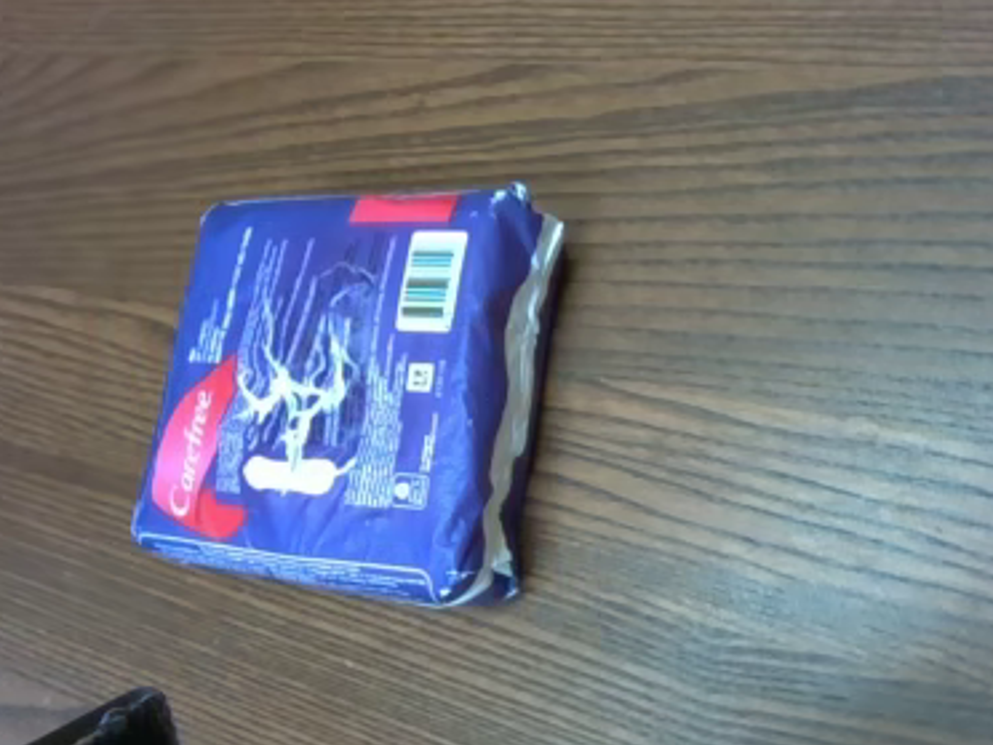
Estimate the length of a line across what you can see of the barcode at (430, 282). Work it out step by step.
Physical size ≈ 3.1 cm
Edges: (422, 331), (439, 233)
Size in the image = √((439 - 422)² + (331 - 233)²) = 99 px
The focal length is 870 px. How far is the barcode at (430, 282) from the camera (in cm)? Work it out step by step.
Depth = focal length × physical size / size in the image = 870 × 3.1 / 99 = 27.2 cm
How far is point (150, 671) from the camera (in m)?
0.337
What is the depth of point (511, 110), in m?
0.339
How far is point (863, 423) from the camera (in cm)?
27.2
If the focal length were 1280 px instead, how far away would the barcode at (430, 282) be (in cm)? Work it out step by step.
Depth = focal length × physical size / size in the image = 1280 × 3.1 / 99 = 40.1 cm
